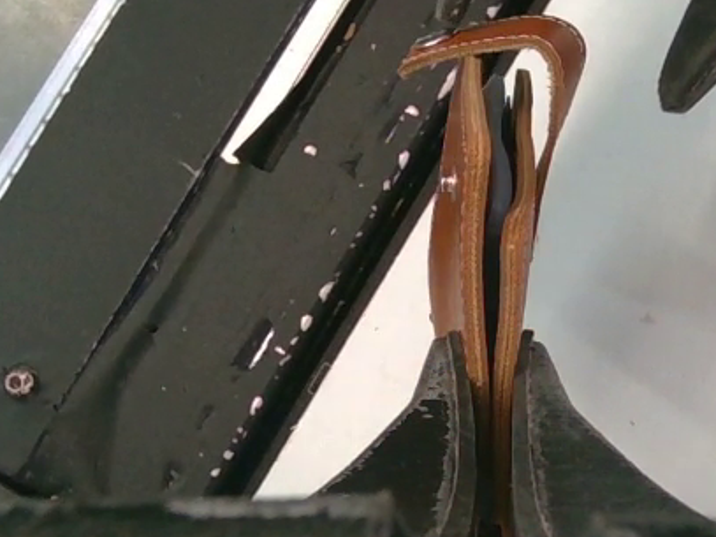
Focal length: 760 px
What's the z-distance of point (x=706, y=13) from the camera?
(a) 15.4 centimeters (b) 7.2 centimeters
a
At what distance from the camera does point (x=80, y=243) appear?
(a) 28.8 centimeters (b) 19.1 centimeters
a
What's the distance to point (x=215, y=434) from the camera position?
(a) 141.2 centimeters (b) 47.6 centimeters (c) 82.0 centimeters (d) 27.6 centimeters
d
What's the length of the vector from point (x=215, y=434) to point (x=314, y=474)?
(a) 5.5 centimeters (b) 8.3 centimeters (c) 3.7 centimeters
c
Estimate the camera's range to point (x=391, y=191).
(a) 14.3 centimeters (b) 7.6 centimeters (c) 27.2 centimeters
c
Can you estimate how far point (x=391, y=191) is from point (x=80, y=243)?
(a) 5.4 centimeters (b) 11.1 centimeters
b
